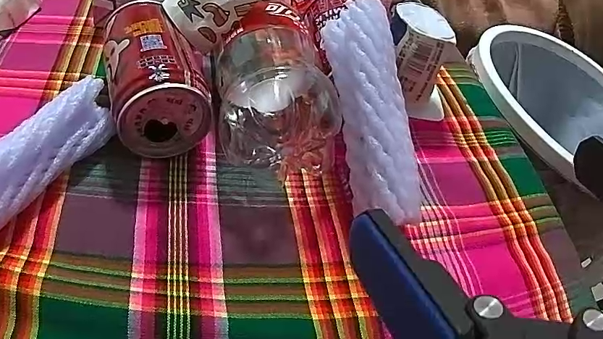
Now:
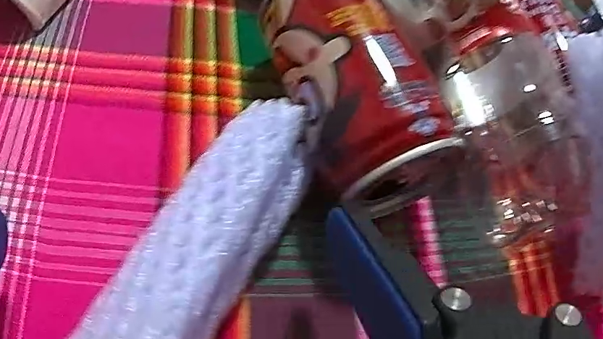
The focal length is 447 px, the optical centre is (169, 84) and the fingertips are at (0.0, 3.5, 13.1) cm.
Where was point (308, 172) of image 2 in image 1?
[109, 123]
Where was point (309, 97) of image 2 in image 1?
[107, 75]
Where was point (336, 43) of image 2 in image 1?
[124, 42]
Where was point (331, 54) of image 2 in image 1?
[120, 48]
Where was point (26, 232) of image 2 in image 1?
out of view
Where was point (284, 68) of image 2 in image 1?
[105, 65]
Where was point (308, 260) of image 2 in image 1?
[109, 178]
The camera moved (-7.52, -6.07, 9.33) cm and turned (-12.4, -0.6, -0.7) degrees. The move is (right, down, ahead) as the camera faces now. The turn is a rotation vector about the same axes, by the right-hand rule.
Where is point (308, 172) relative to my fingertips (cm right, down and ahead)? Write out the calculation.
In image 1: (109, 123)
Lens distortion: small
Corrected for the turn = (109, 123) rotated by (12.4, 0.6, 0.7) degrees = (114, 25)
Parallax in x = 114 - 308 = -194 px
Pixels from centre = 114 - 169 = -55 px
Depth = (focal length * move right - pixels from centre * move ahead) / parallax = (447 * (-7.52) - (-55) * 9.33) / (-194) = (-3361.44 - (-513.15)) / (-194) = -2848.29 / (-194) = 14.7 cm
Right of the camera ~ 4.8 cm
Down from the camera ~ 3.0 cm
Offset = (right, down, depth) - fingertips = (4.8, 3.0, 14.7) - (0.0, 3.5, 13.1) = (4.8, -0.5, 1.6) cm
Would the fingertips close on that exact spot? no
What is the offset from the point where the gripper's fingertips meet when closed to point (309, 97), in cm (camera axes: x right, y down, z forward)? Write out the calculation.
In image 1: (107, 75)
Lens distortion: small
Corrected for the turn = (107, 75) rotated by (12.4, 0.6, 0.7) degrees = (111, -24)
Parallax in x = 111 - 309 = -198 px
Pixels from centre = 111 - 169 = -58 px
Depth = (focal length * move right - pixels from centre * move ahead) / parallax = (447 * (-7.52) - (-58) * 9.33) / (-198) = (-3361.44 - (-541.14)) / (-198) = -2820.3 / (-198) = 14.2 cm
Right of the camera ~ 4.6 cm
Down from the camera ~ 0.4 cm
Offset = (right, down, depth) - fingertips = (4.6, 0.4, 14.2) - (0.0, 3.5, 13.1) = (4.6, -3.1, 1.1) cm
Would the fingertips close on that exact spot? no
